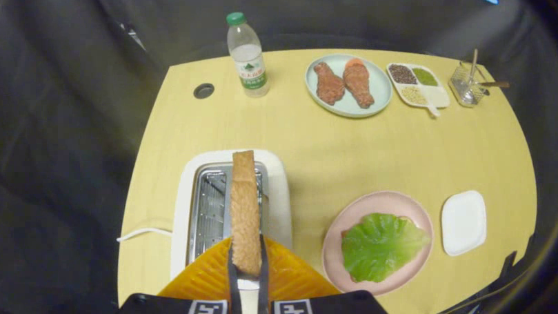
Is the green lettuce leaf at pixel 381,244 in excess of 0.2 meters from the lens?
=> Yep.
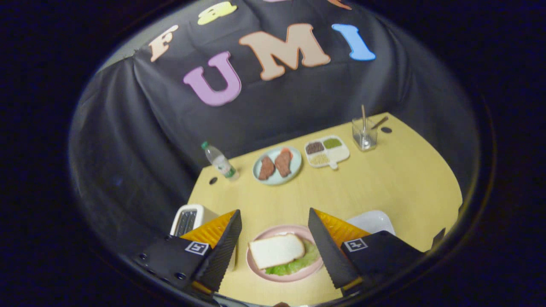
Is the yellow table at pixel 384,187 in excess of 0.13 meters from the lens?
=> Yep.
